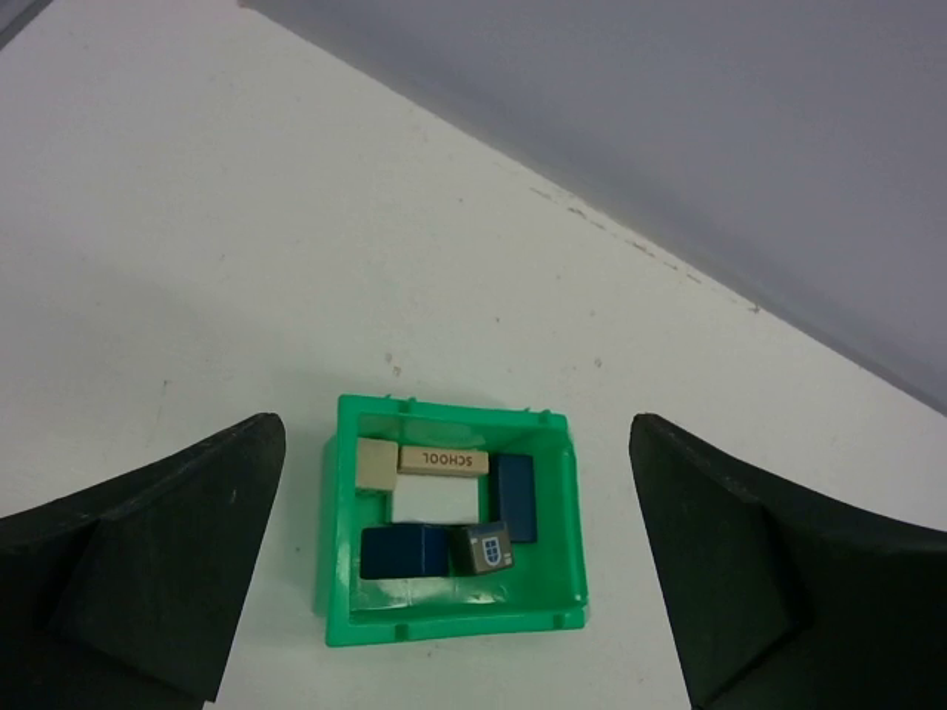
Prompt: How deep is the green plastic bin at pixel <540, 595> relative to the fingertips, in the gripper's pointing direction in metres? Digits only.
Response: 0.058

Prompt: If I'm looking through this camera, how far away is the narrow tan block at pixel <419, 459> in metres? Digits only.
Response: 0.360

Prompt: Compute the depth of the larger blue block at pixel <511, 469> in camera coordinates. Answer in metres. Digits only.
Response: 0.401

Prompt: Right or left: which way to slide the gripper toward the narrow tan block at pixel <419, 459>?
Response: left

Prompt: Estimate the left/right move needed to align the gripper with the larger blue block at pixel <511, 469>. Answer in metres.
Response: right: 0.029

Prompt: The green plastic bin at pixel <540, 595>, relative to the gripper: left side or right side?
Response: right

